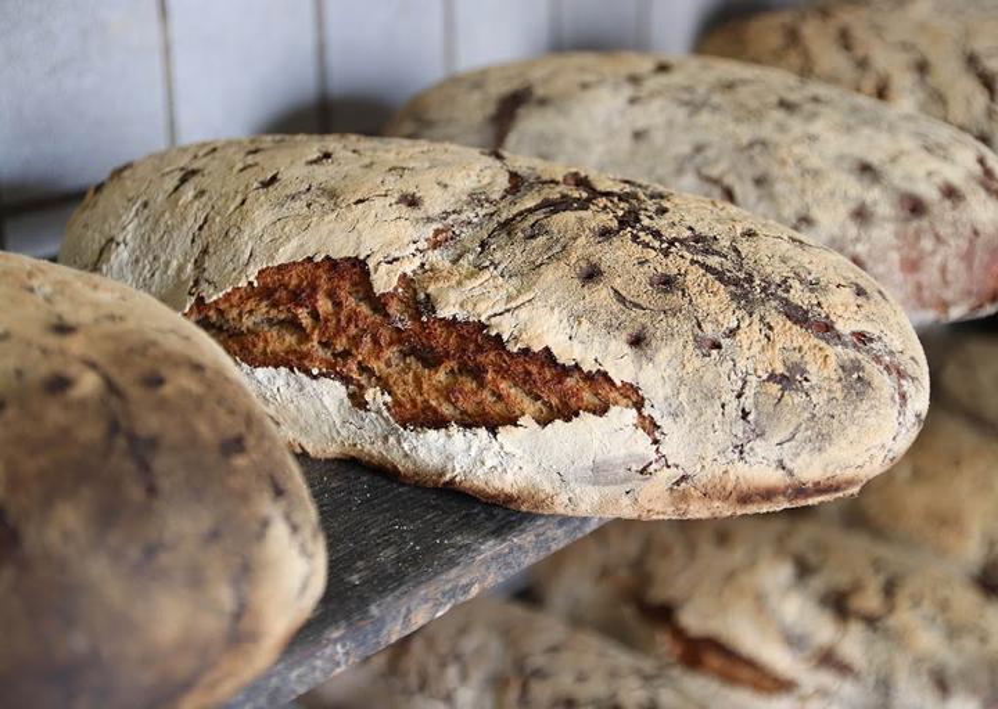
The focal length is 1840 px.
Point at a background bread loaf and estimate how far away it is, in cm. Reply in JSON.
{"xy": [519, 323], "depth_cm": 64.2}
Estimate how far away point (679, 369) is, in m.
0.630
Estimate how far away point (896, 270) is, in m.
0.780
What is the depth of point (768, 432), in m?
0.629
